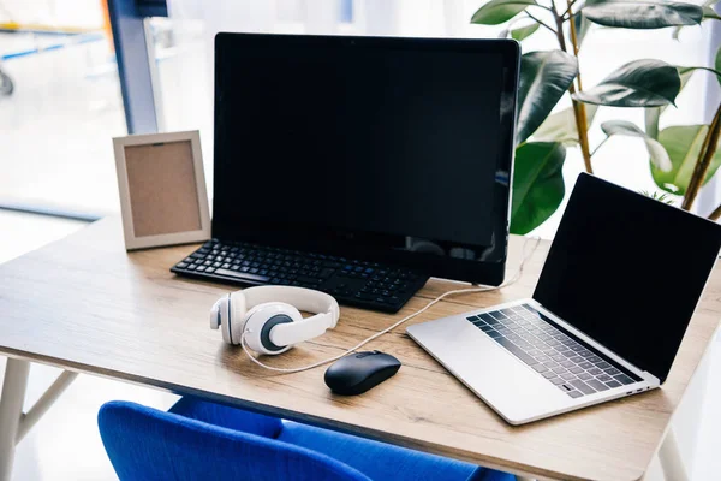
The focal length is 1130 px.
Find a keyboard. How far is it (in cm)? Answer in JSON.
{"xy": [305, 273], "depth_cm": 174.9}
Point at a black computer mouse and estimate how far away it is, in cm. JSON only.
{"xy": [361, 372], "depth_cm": 146.6}
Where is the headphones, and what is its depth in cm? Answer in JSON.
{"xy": [273, 316], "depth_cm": 153.3}
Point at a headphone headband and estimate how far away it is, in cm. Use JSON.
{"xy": [293, 300], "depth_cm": 166.8}
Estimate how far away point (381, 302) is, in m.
1.667
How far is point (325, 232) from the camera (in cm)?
180.9
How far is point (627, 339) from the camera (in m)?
1.498
